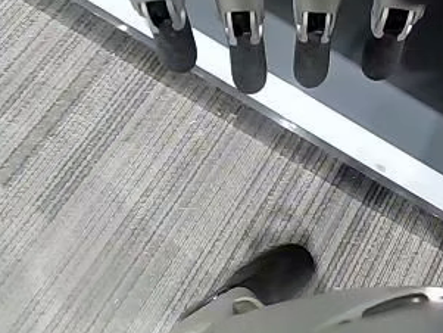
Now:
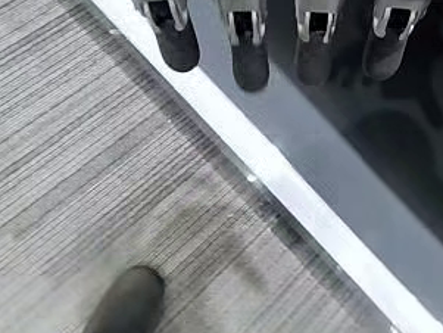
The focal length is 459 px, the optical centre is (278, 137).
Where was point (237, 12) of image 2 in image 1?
on the gripper
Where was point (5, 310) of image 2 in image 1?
[12, 247]
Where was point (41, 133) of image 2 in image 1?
[3, 93]
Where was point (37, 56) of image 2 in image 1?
out of view
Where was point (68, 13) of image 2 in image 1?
out of view
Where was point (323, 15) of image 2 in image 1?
on the gripper
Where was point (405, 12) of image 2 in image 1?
on the gripper
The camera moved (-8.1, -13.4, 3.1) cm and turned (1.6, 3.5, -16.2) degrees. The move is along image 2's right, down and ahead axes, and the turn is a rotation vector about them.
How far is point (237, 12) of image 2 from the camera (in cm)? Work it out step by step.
Match in image 1: it moves with the camera, so can't triangulate
Depth ≈ 14.4 cm
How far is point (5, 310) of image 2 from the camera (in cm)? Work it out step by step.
Match in image 1: (12, 247)
Lens distortion: small
Corrected for the turn = (12, 247) rotated by (-1.6, -3.5, 16.2) degrees = (-51, 179)
Disparity in y = 179 − 310 = -131 px
Pixels from centre = 179 − 137 = 42 px
Depth = (focal length × move down − pixels from centre × move ahead) / disparity = (459 × (-13.4) − 42 × 3.1) / (-131) = (-6150.6 − 130.2) / (-131) = -6280.8 / (-131) = 47.9 cm
